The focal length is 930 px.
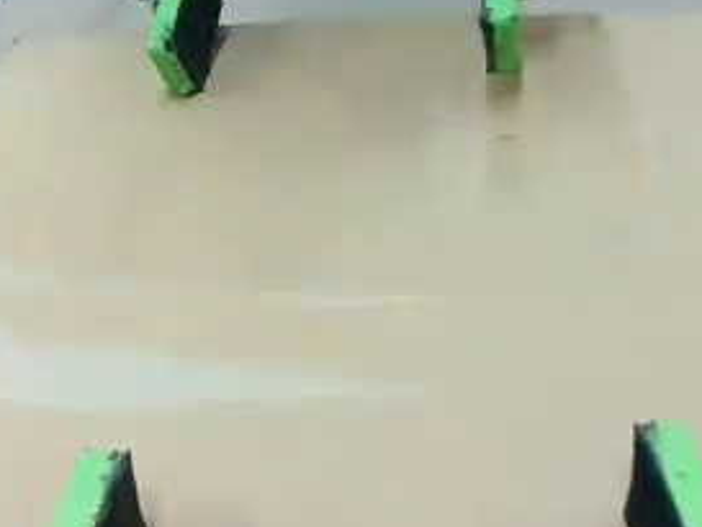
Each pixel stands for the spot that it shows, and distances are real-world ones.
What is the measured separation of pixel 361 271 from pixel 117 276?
56mm

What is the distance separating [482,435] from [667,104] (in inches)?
4.53

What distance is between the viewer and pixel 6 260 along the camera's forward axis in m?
0.215

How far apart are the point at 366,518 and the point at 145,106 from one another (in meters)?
0.144

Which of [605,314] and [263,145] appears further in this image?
[263,145]

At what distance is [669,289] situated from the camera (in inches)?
7.52

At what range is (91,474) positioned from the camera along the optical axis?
5.64 inches

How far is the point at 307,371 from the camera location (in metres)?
0.185

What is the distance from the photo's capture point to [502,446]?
0.169 m

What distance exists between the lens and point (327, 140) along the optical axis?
0.779 feet

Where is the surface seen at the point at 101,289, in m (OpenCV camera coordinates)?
(-0.057, 0.006, 0.206)

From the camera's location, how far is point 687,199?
210 mm

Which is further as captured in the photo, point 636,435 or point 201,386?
point 201,386

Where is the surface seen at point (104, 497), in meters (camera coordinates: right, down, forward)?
(-0.038, 0.037, 0.139)

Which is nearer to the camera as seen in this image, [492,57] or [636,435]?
[636,435]

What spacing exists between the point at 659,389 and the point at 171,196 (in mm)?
124

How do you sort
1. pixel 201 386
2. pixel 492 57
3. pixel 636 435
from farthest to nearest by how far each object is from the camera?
pixel 492 57 > pixel 201 386 > pixel 636 435

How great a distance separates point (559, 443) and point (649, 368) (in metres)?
0.026

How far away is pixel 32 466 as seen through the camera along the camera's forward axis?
174 millimetres

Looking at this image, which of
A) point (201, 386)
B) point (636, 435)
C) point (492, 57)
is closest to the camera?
point (636, 435)

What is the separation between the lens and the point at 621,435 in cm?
16.8

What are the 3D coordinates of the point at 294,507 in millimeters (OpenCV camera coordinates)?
(-10, 44, 164)

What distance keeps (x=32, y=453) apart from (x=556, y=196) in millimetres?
130
